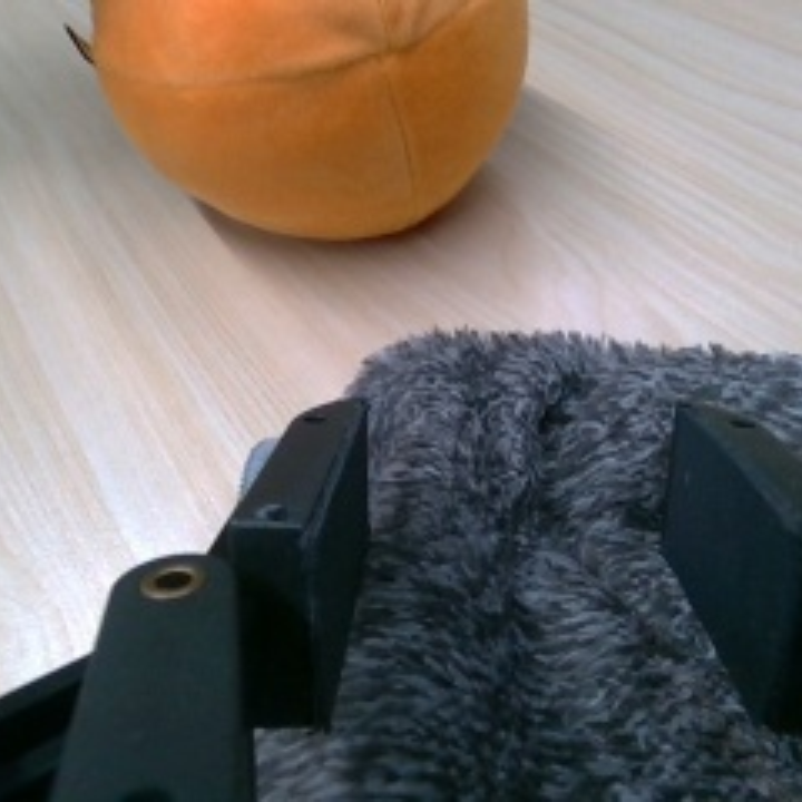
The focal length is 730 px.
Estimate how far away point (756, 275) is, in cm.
21.3
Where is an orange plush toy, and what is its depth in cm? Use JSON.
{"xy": [315, 108], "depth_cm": 17.8}
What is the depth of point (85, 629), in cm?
16.6
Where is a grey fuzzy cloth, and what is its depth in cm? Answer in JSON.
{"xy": [532, 686], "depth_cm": 9.8}
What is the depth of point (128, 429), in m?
0.203
